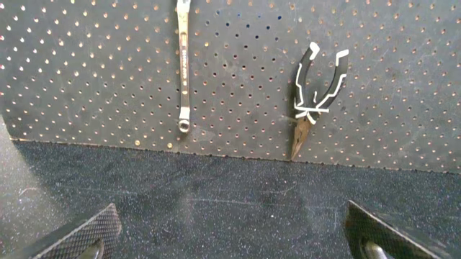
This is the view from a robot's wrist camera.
Where does the pegboard at pixel (94, 72) sit laterally compared with the fingertips?
A: right 20.1 centimetres B: left 20.1 centimetres
=> B
Move the jaws to point at the wrench at pixel (185, 72): how far each way?
A: left 7.0 centimetres; up 0.3 centimetres B: right 7.0 centimetres; up 0.3 centimetres
=> A
